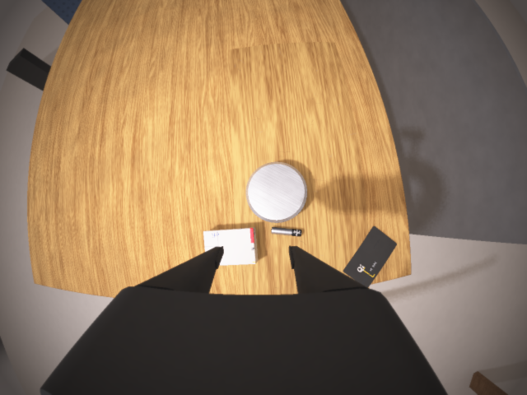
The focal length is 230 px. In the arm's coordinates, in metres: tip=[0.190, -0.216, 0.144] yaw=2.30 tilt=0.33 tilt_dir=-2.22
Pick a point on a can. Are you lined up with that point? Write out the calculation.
Can: at (276, 192)
Going straight down, the gripper lands at: (270, 234)
Offset right in the image ≈ 0.011 m
Offset up in the image ≈ 0.059 m
Image right, in the arm's axes = (cos(yaw), sin(yaw)) = (cos(2.30), sin(2.30)) = (-0.666, 0.746)
Image up, in the arm's axes = (-sin(yaw), cos(yaw)) = (-0.746, -0.666)
Move = offset right · image right + offset up · image up = 0.011 · (-0.666, 0.746) + 0.059 · (-0.746, -0.666) = (-0.051, -0.031) m
Goal = tip + move = (0.190, -0.216) + (-0.051, -0.031) = (0.139, -0.247) m
Distance to move = √((-0.051)² + (-0.031)²) = 0.060 m
Lined up (within 0.02 m)? 0.060 ≥ 0.02, so no
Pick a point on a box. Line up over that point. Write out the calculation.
Box: at (234, 245)
Going straight down, the gripper lands at: (270, 234)
Offset right in the image ≈ -0.049 m
Offset up in the image ≈ -0.014 m
Image right, in the arm's axes = (cos(yaw), sin(yaw)) = (cos(2.30), sin(2.30)) = (-0.666, 0.746)
Image up, in the arm's axes = (-sin(yaw), cos(yaw)) = (-0.746, -0.666)
Move = offset right · image right + offset up · image up = -0.049 · (-0.666, 0.746) + (-0.014) · (-0.746, -0.666) = (0.043, -0.027) m
Goal = tip + move = (0.190, -0.216) + (0.043, -0.027) = (0.233, -0.243) m
Distance to move = √(0.043² + (-0.027)²) = 0.051 m
Lined up to begin with (within 0.02 m)? 0.051 ≥ 0.02, so no
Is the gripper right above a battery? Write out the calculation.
Battery: at (286, 231)
Going straight down, the gripper lands at: (270, 234)
Offset right in the image ≈ 0.024 m
Offset up in the image ≈ 0.004 m
Image right, in the arm's axes = (cos(yaw), sin(yaw)) = (cos(2.30), sin(2.30)) = (-0.666, 0.746)
Image up, in the arm's axes = (-sin(yaw), cos(yaw)) = (-0.746, -0.666)
Move = offset right · image right + offset up · image up = 0.024 · (-0.666, 0.746) + 0.004 · (-0.746, -0.666) = (-0.019, 0.015) m
Goal = tip + move = (0.190, -0.216) + (-0.019, 0.015) = (0.171, -0.201) m
Distance to move = √((-0.019)² + 0.015²) = 0.024 m
Lined up (within 0.02 m)? 0.024 ≥ 0.02, so no
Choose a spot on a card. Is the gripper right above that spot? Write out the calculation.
Card: at (370, 257)
Going straight down, the gripper lands at: (270, 234)
Offset right in the image ≈ 0.155 m
Offset up in the image ≈ -0.042 m
Image right, in the arm's axes = (cos(yaw), sin(yaw)) = (cos(2.30), sin(2.30)) = (-0.666, 0.746)
Image up, in the arm's axes = (-sin(yaw), cos(yaw)) = (-0.746, -0.666)
Move = offset right · image right + offset up · image up = 0.155 · (-0.666, 0.746) + (-0.042) · (-0.746, -0.666) = (-0.072, 0.144) m
Goal = tip + move = (0.190, -0.216) + (-0.072, 0.144) = (0.118, -0.072) m
Distance to move = √((-0.072)² + 0.144²) = 0.161 m
Lined up (within 0.02 m)? 0.161 ≥ 0.02, so no
